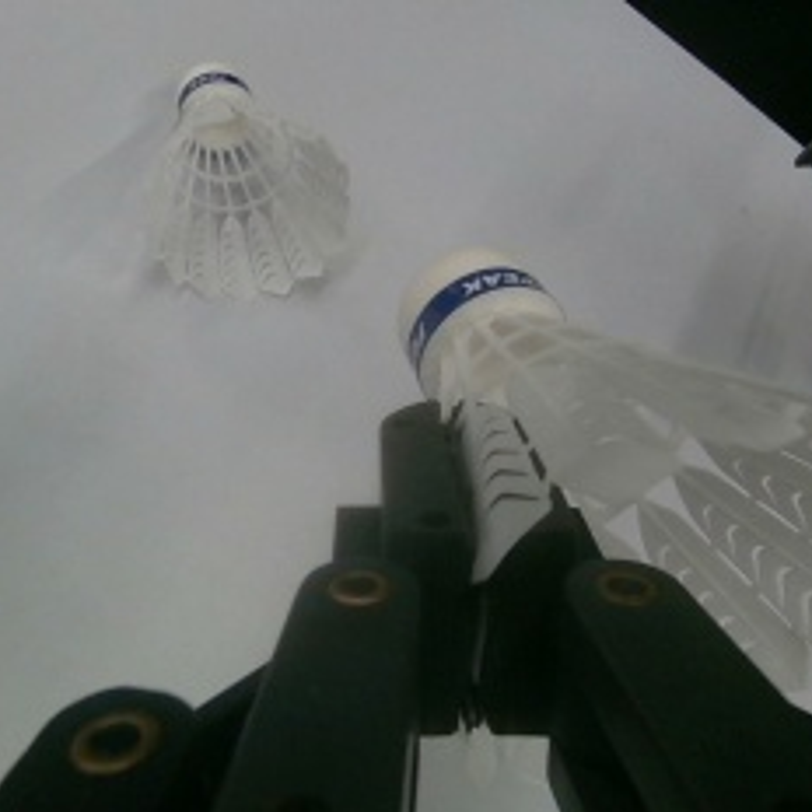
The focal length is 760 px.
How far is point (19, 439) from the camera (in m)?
0.201
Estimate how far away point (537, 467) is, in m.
0.090
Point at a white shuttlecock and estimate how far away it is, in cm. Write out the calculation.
Location: (246, 176)
Edges: (223, 296), (275, 118)
Span in the image = sqrt((275 - 223)^2 + (296 - 118)^2) = 185 px
Physical span: about 6.2 cm
Distance = focal length * physical span / span in the image = 760 * 6.2 / 185 = 25.5 cm
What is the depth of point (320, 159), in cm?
23.0
